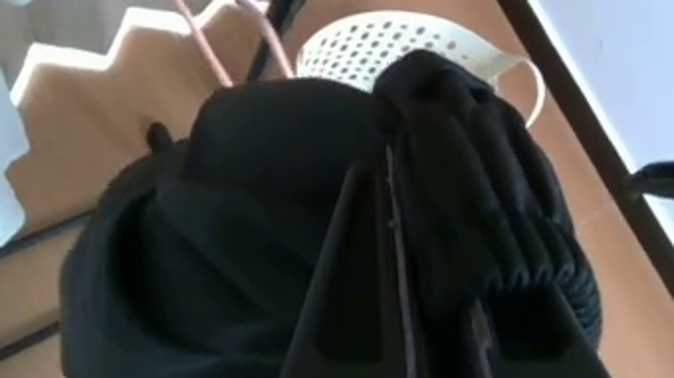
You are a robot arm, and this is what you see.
- distance camera point <92, 119>
- 1.30 m
- So how far away from us is point <623, 159> in this picture?
- 1.57 m
- From this vantage point, how far off is point <48, 359>?
- 1.14 m
- What's the distance from my viewpoint to point <623, 115>?
- 1.52 m
- the depth at point <643, 309>?
- 1.58 m
- Give the depth of point <659, 117> relative to the camera.
- 1.43 m
- Looking at this photo, what's the depth of point <558, 123>?
- 1.66 m
